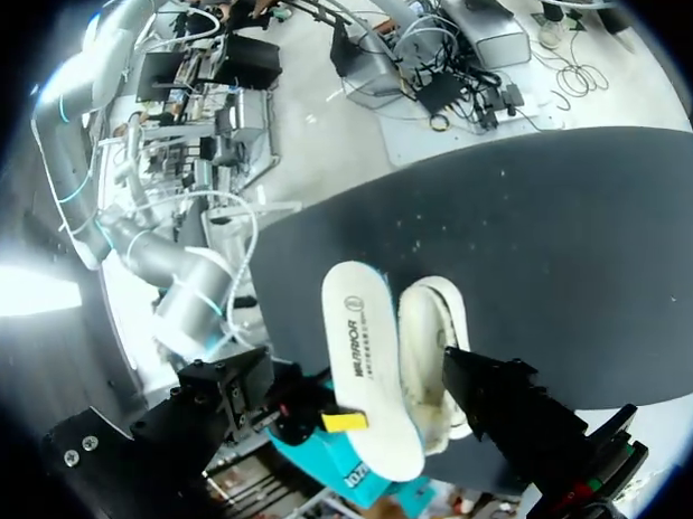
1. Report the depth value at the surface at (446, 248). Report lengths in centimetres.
It's 28.1 centimetres away.
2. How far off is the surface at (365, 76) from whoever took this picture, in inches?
About 28.6 inches from the camera.
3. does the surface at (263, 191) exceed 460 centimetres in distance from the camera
no
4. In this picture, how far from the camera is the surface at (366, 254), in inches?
14.5 inches from the camera.
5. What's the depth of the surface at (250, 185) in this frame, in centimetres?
Roughly 204.1 centimetres from the viewpoint.
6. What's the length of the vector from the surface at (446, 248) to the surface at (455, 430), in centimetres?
Roughly 26.5 centimetres.
